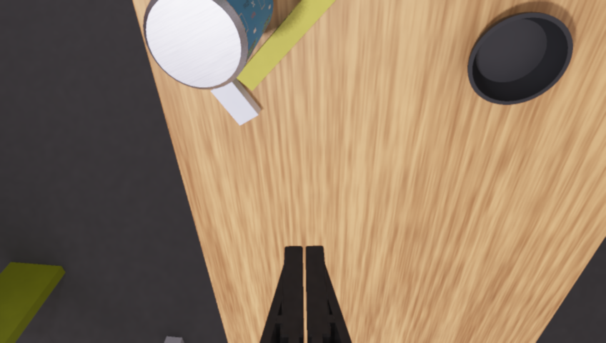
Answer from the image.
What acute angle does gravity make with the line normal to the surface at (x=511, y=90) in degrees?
68

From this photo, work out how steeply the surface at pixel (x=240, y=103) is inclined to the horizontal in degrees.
0

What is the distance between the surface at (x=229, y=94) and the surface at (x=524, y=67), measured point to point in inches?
11

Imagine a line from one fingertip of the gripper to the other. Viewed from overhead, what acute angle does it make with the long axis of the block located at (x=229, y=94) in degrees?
57

